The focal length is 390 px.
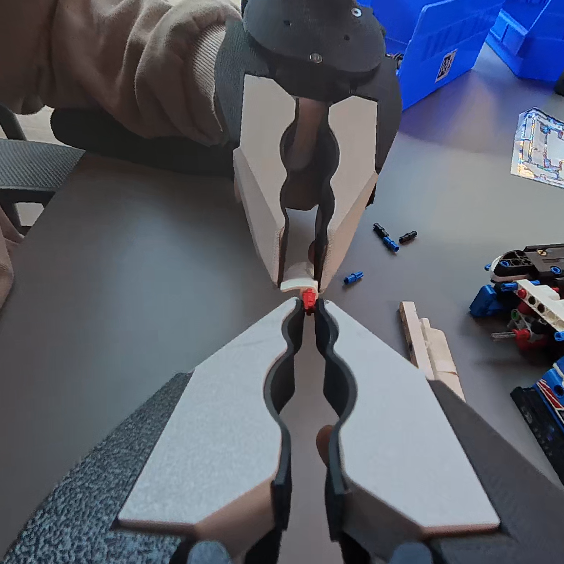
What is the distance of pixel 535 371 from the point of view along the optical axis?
8.65 inches

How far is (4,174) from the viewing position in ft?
1.460

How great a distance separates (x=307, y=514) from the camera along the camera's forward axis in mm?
160

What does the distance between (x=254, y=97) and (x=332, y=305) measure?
121 mm

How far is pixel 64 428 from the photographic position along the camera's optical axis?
18.6 centimetres

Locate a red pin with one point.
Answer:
(308, 298)

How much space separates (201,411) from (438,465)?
0.050 m

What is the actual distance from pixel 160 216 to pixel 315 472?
218mm

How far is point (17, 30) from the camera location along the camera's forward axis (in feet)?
1.081

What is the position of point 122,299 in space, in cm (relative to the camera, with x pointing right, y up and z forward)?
(-9.5, -1.4, 24.8)

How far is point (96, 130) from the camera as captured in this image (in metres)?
0.370

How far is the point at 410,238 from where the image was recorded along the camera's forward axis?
0.303 metres

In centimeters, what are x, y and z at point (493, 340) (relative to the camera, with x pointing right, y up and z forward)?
(13.6, -3.9, 23.6)

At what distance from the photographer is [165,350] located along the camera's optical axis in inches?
8.72

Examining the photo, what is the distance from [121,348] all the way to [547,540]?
0.698 ft
